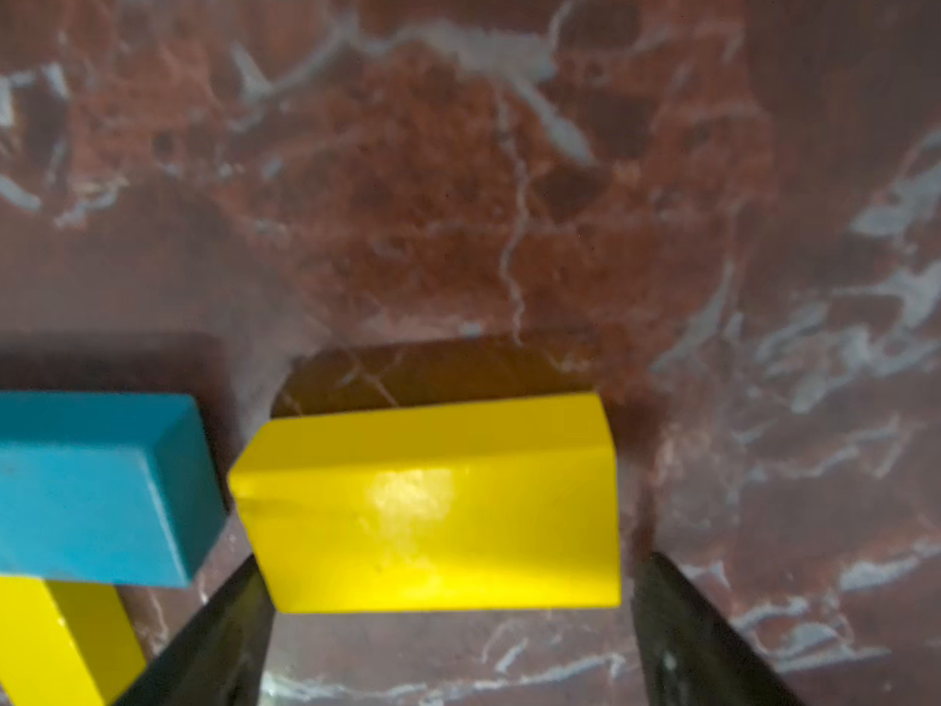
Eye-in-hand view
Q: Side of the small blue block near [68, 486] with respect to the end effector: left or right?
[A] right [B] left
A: [B] left
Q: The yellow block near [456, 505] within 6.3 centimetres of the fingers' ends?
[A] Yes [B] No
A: [A] Yes
